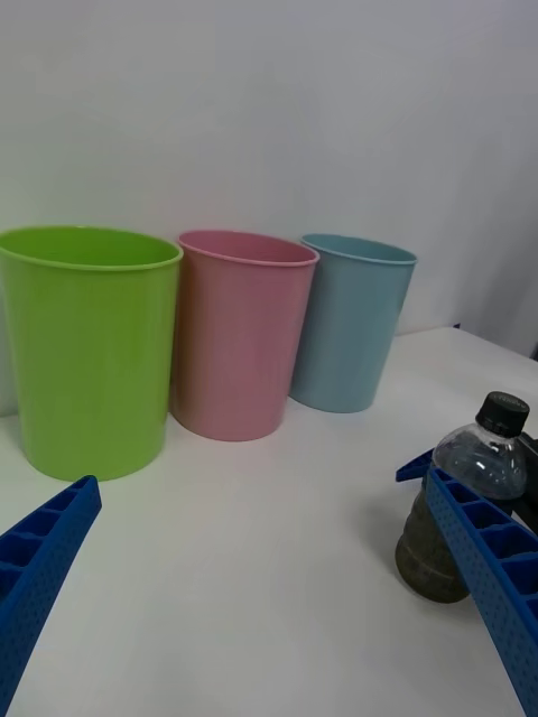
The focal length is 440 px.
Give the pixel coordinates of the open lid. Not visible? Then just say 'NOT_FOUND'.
NOT_FOUND
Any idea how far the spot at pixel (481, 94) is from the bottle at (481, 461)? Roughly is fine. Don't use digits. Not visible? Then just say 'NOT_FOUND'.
seventy-six centimetres
